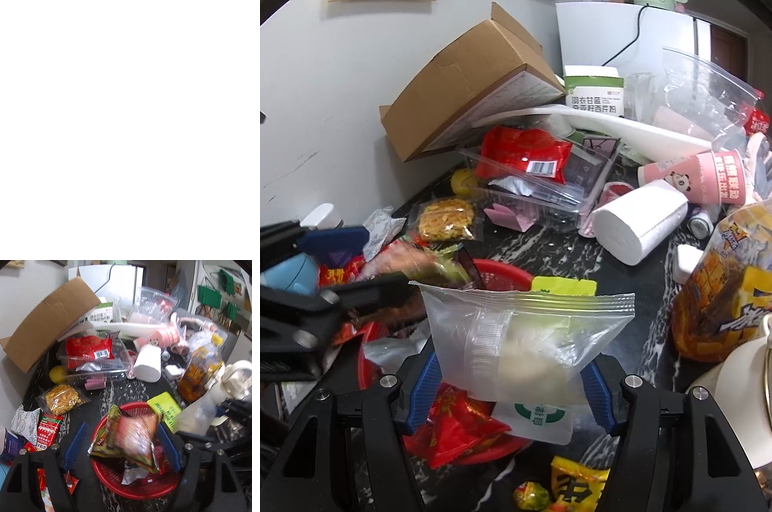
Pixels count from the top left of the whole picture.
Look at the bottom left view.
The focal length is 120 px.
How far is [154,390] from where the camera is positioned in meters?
0.339

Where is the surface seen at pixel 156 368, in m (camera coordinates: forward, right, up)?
(0.322, 0.086, 0.049)

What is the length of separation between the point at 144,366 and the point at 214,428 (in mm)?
277

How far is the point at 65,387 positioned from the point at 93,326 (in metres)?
0.176

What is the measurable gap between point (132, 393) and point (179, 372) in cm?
17.9

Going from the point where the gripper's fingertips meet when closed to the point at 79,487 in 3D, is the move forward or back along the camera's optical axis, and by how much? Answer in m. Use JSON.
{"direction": "forward", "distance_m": 0.020}

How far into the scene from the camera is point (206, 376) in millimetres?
239

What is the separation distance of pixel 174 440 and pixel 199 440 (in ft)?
0.164

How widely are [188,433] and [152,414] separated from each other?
53mm

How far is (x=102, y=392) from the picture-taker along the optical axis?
318mm

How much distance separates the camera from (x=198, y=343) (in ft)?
1.402

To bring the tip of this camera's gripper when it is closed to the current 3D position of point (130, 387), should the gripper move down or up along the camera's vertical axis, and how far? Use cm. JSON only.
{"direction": "up", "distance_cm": 3.7}

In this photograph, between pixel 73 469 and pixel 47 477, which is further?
pixel 73 469

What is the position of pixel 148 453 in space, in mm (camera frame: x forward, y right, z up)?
(111, 25, -73)

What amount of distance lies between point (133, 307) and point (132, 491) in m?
0.572

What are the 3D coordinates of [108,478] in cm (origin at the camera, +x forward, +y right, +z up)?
(13.4, -2.5, -13.6)

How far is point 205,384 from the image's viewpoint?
25.5 centimetres

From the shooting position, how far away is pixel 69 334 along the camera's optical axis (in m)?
0.268

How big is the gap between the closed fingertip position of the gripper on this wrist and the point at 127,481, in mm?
96

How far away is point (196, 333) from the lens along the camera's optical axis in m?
0.454

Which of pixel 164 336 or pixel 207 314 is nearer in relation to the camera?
pixel 164 336

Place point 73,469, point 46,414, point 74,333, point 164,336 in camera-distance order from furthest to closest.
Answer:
point 164,336 → point 74,333 → point 46,414 → point 73,469

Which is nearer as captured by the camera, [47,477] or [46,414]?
[47,477]

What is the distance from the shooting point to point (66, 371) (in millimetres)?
296

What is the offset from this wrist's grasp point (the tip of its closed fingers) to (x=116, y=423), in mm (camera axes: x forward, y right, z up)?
(8, -5, -5)

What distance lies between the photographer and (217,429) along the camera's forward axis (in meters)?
0.253

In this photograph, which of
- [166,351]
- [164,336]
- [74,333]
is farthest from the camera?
[166,351]
